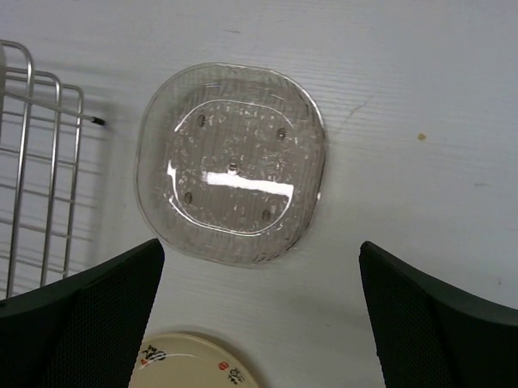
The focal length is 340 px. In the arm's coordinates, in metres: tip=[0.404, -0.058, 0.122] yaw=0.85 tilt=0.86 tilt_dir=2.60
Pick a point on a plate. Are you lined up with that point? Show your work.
Plate: pixel (184, 372)
Where the gripper would land if lowered straight down: (296, 226)
Gap right in the picture: about -0.093 m
Gap up in the picture: about -0.127 m
Picture right, in the arm's axes = (cos(yaw), sin(yaw)) = (cos(0.85), sin(0.85)) = (0.660, 0.751)
Picture up, in the arm's axes = (-sin(yaw), cos(yaw)) = (-0.751, 0.660)
Move = gap right * picture right + gap up * picture up = -0.093 * (0.660, 0.751) + (-0.127) * (-0.751, 0.660) = (0.034, -0.154) m
New position = tip + move = (0.404, -0.058) + (0.034, -0.154) = (0.438, -0.212) m
Distance to move = sqrt(0.034^2 + (-0.154)^2) = 0.158 m
Lined up (within 0.02 m)? 0.158 >= 0.02, so no
